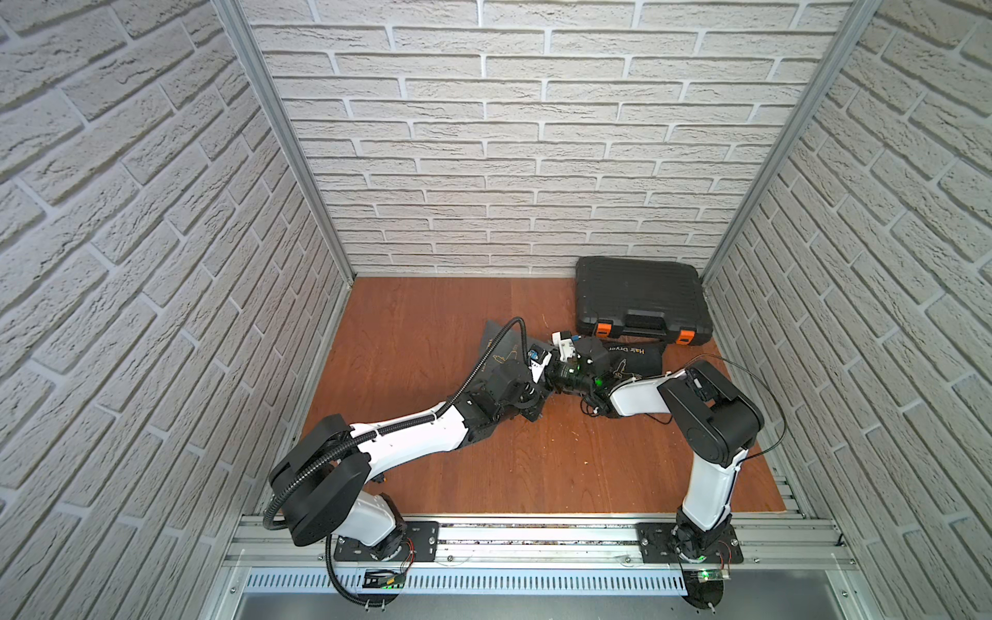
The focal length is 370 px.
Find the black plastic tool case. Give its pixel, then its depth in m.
(670, 292), 1.125 m
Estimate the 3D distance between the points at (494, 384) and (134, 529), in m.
0.570
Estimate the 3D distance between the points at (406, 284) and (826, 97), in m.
1.155
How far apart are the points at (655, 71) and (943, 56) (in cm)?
43.9
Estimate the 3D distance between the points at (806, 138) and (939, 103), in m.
0.286
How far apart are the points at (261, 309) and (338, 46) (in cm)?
57.6
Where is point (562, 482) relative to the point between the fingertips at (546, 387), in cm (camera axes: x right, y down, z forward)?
3.6, 21.0, -0.5
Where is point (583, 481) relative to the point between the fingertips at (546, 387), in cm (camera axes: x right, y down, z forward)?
8.1, 20.8, -0.7
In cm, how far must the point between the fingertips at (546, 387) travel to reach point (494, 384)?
23.3
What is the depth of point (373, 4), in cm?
71.4
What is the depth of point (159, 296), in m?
0.580
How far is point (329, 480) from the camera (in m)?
0.428
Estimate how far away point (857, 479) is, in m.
0.726
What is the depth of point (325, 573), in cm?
71.3
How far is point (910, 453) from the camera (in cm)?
62.9
